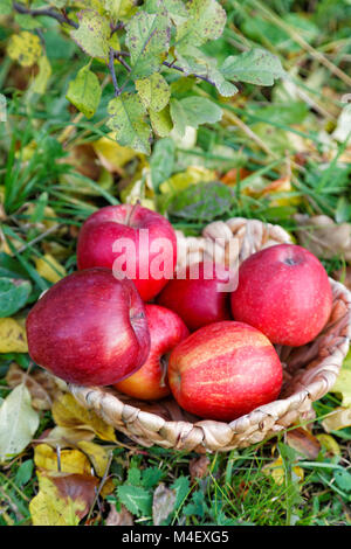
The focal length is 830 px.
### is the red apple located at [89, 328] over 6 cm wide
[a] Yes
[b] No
a

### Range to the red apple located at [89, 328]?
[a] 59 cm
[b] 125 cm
a

